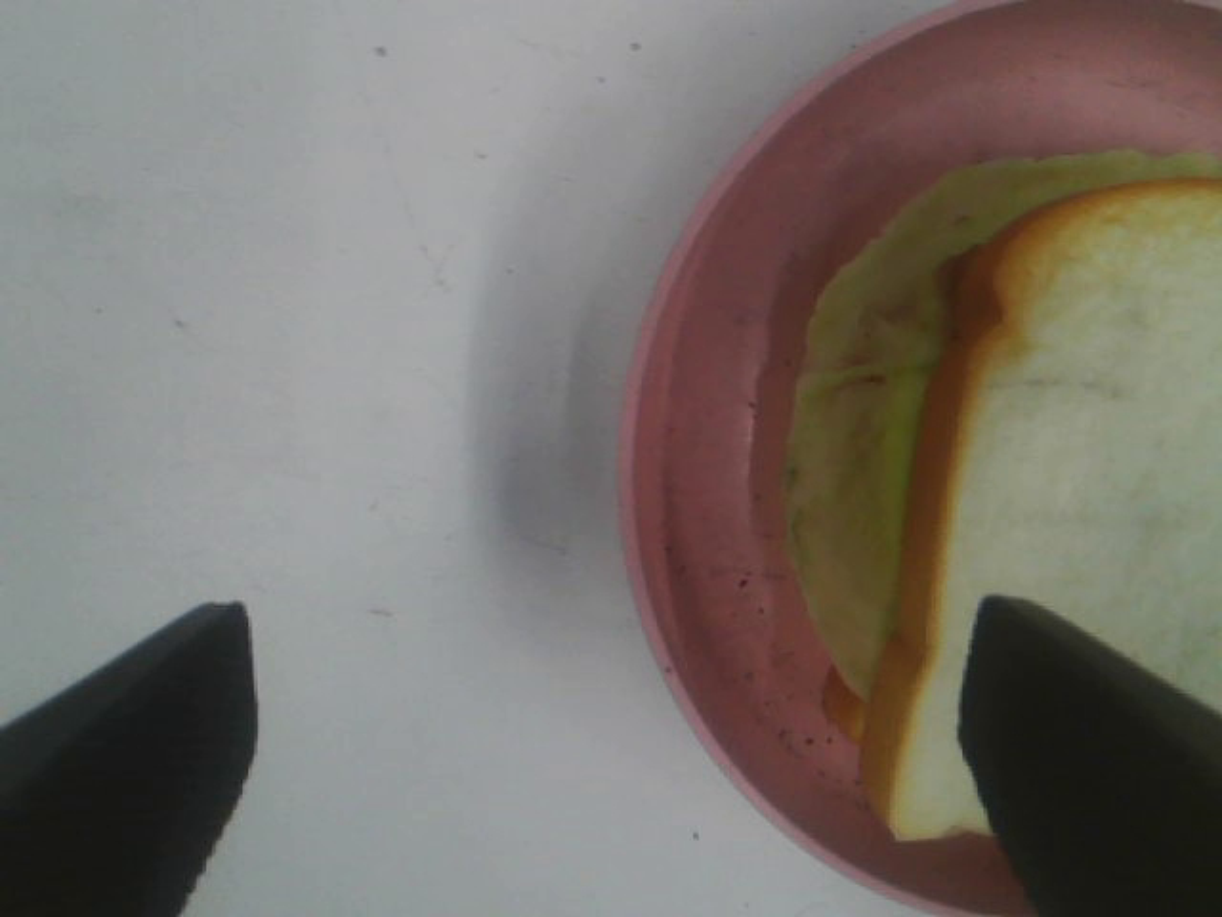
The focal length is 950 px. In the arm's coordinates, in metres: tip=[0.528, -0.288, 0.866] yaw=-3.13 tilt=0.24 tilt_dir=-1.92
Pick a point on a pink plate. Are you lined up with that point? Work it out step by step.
Pink plate: at (1037, 77)
Spot straight below the gripper: (558, 485)
Error right in the image ~ 0.107 m
Error up in the image ~ 0.096 m
Image right, in the arm's axes = (cos(yaw), sin(yaw)) = (cos(-3.13), sin(-3.13)) = (-1.000, -0.012)
Image up, in the arm's axes = (-sin(yaw), cos(yaw)) = (0.012, -1.000)
Move = error right * image right + error up * image up = 0.107 * (-1.000, -0.012) + 0.096 * (0.012, -1.000) = (-0.106, -0.097) m
New position = tip + move = (0.528, -0.288) + (-0.106, -0.097) = (0.422, -0.385) m
Length of the move = sqrt((-0.106)**2 + (-0.097)**2) = 0.144 m
Lined up (within 0.02 m)? 0.144 >= 0.02, so no
